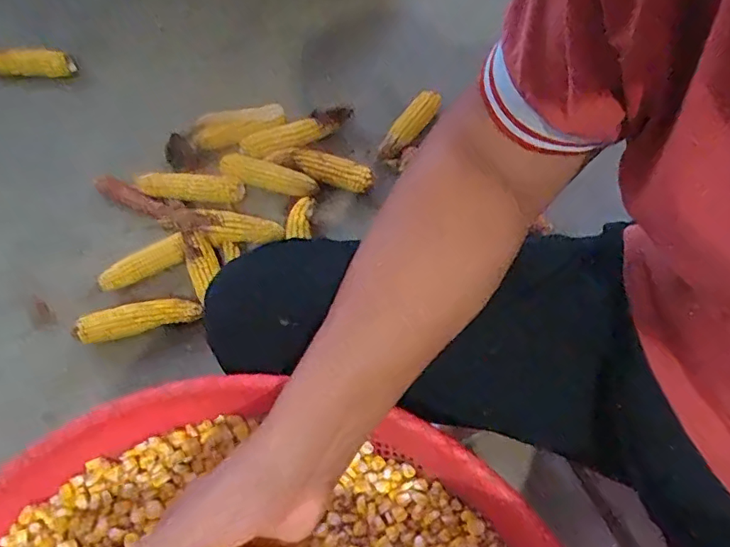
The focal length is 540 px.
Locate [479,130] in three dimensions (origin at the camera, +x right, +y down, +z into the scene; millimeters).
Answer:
(71, -89, 333)

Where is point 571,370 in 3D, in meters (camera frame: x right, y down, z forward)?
(0.160, 0.075, 0.417)

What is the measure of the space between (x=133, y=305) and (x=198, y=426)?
1.703ft

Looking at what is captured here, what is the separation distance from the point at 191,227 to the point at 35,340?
0.378 m

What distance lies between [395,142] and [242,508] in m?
0.820

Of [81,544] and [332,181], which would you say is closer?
[81,544]

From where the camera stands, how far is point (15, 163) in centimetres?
109.0

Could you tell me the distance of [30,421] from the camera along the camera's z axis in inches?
37.81

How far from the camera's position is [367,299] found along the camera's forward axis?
12.74 inches

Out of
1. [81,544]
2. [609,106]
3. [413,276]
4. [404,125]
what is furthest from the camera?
[404,125]

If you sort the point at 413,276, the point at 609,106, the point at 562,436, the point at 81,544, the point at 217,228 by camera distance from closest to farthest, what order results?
the point at 609,106 < the point at 413,276 < the point at 81,544 < the point at 562,436 < the point at 217,228

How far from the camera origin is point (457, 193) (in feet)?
1.069

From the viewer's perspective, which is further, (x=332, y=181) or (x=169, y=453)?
(x=332, y=181)

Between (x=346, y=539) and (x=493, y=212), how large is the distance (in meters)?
0.243

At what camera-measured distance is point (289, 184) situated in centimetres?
99.0

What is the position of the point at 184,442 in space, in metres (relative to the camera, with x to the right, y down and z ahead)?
(-0.132, 0.123, 0.391)

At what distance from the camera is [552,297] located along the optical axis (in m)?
0.427

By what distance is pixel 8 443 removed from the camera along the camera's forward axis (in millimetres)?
947

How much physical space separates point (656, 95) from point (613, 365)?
234 mm

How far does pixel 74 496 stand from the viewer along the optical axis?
38.0 cm

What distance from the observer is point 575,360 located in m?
0.418

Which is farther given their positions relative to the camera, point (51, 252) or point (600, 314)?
point (51, 252)

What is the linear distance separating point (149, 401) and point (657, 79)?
1.165 feet
